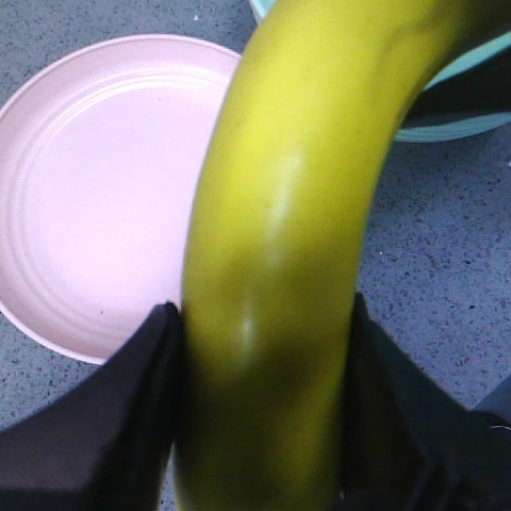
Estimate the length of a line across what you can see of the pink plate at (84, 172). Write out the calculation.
True span: about 18.6 cm
Edges: (47, 346), (123, 39)
Span in the image = sqrt((123 - 47)^2 + (346 - 39)^2) = 316 px
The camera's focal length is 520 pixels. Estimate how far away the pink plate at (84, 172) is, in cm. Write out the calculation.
Depth = focal length * true span / span in the image = 520 * 18.6 / 316 = 30.6 cm
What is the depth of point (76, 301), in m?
0.29
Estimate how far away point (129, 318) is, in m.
0.29
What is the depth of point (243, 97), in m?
0.11
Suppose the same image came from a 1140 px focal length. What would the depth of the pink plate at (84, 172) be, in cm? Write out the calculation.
Depth = focal length * true span / span in the image = 1140 * 18.6 / 316 = 67.1 cm
